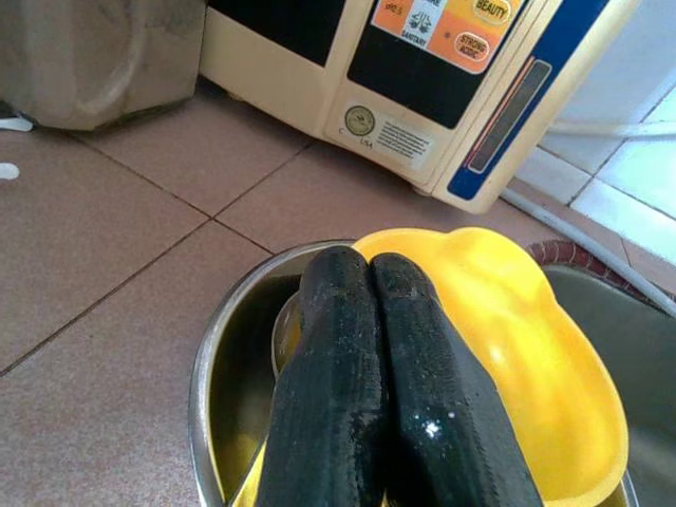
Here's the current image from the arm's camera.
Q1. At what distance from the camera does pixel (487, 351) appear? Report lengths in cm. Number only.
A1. 19.3

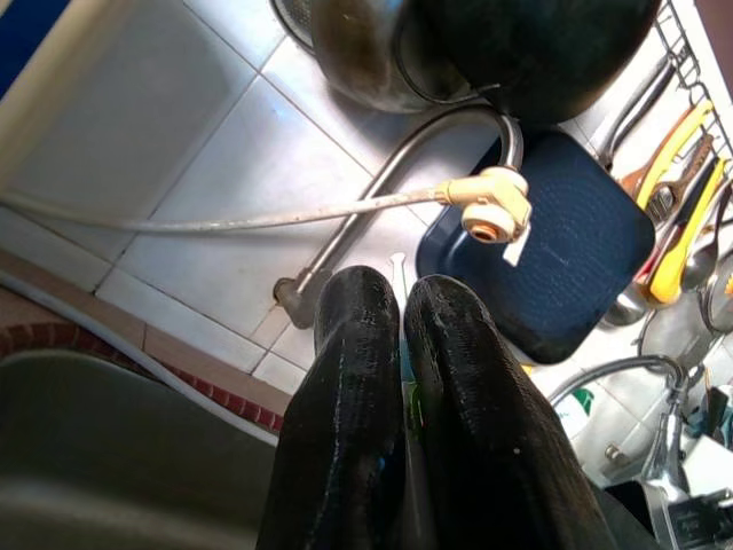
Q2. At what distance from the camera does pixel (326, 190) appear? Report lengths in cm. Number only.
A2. 52.7

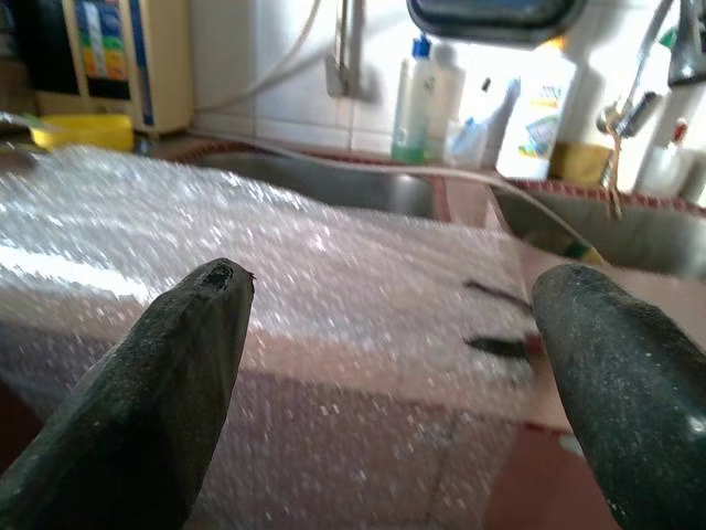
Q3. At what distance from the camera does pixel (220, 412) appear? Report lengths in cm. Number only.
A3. 7.9

